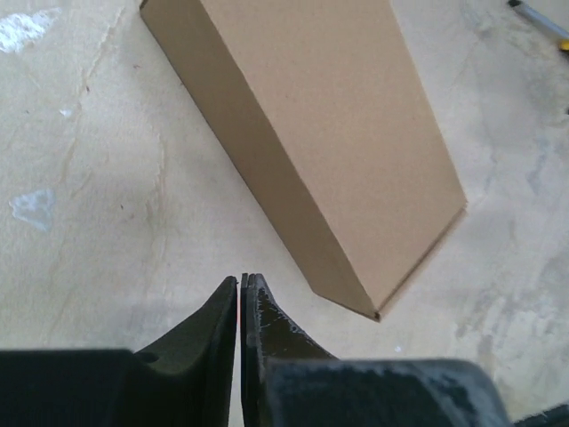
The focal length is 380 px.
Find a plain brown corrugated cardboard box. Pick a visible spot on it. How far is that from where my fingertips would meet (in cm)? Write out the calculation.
Where the fingertips would meet: at (244, 279), depth ≈ 14.8 cm
Plain brown corrugated cardboard box: at (294, 67), depth ≈ 15.5 cm
Forward = object depth − fingertip depth = 15.5 − 14.8 = 0.7 cm
Right of the fingertips ≈ 2.0 cm
Down from the fingertips ≈ -8.5 cm
Straight-line distance = √(forward² + right² + down²) = √(0.7² + 2.0² + (-8.5)²) = 8.8 cm
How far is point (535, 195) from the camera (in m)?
0.374
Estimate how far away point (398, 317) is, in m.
0.282
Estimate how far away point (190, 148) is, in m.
0.189
